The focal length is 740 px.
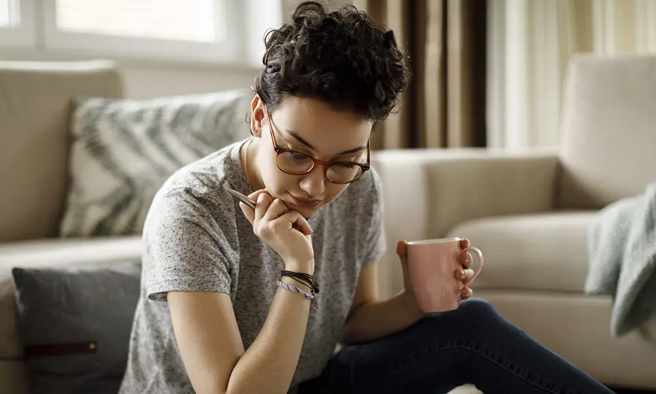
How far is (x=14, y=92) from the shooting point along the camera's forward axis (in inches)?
81.7

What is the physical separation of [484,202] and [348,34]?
1.47 meters

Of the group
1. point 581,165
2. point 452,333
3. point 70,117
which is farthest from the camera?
point 581,165

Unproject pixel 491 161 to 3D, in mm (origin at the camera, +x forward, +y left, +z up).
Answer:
(2389, -529, 116)

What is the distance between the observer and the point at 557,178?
262cm

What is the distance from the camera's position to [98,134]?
82.9 inches

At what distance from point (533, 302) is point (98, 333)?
1132 millimetres

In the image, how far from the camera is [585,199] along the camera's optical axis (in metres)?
2.53

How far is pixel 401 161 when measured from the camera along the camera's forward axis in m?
2.27

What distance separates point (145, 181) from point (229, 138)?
27 centimetres

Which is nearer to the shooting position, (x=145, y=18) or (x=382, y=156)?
(x=382, y=156)

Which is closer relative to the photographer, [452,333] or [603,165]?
[452,333]

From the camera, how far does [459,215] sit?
7.48ft

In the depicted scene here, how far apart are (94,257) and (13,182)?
509mm

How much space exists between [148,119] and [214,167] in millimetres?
1089

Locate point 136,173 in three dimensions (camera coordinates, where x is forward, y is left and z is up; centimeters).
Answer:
(206, 54, 7)

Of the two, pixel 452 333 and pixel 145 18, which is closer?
pixel 452 333

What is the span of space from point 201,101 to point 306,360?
116 centimetres

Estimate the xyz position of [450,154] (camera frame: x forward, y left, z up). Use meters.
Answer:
(2.36, -0.39, 0.14)

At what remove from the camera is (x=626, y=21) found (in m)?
3.23

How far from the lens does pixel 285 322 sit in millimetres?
1016

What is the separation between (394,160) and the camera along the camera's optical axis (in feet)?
7.55

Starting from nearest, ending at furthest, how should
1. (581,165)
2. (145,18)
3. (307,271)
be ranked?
(307,271) < (581,165) < (145,18)
